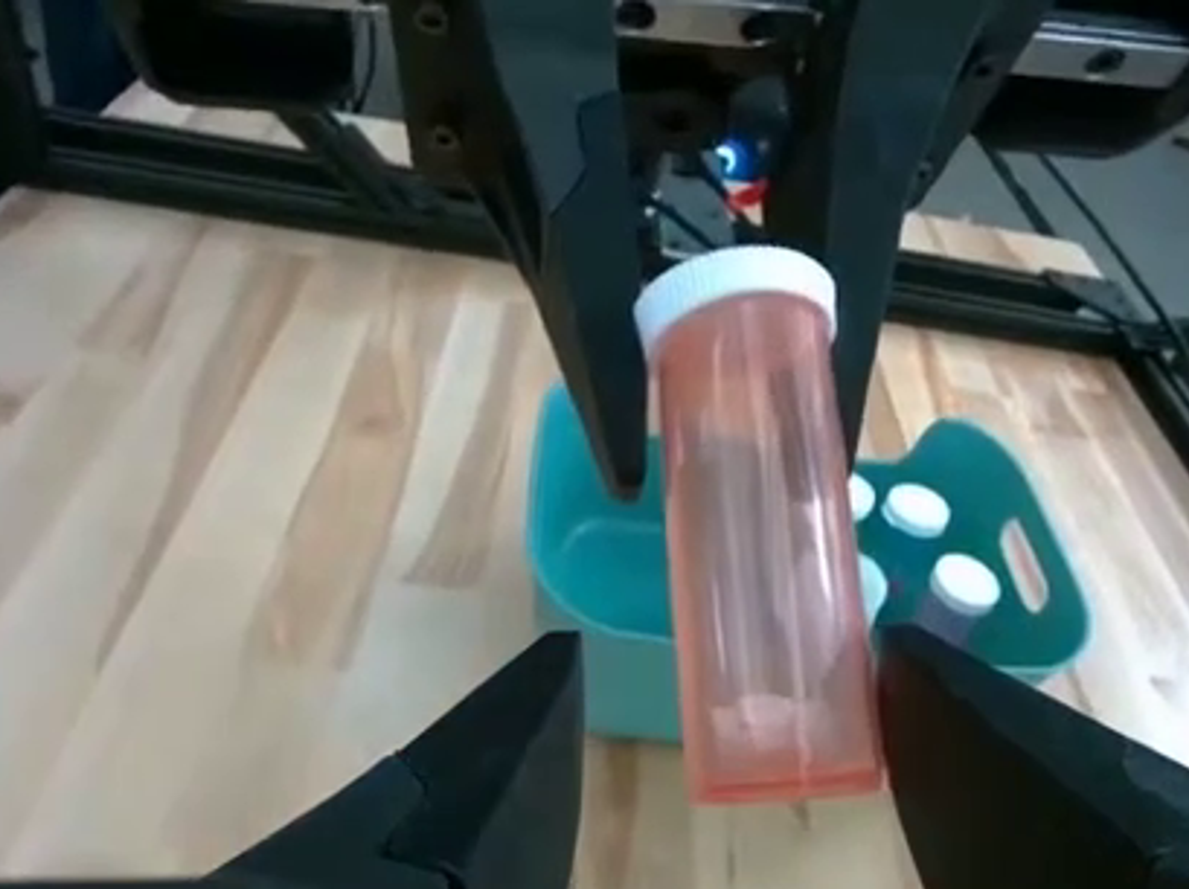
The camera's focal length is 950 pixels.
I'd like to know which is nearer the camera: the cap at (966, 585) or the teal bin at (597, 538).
the cap
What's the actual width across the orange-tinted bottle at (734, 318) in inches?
~0.8 inches
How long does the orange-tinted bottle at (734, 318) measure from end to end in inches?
~2.5 inches
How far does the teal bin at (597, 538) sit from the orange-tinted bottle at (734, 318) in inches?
~12.6 inches
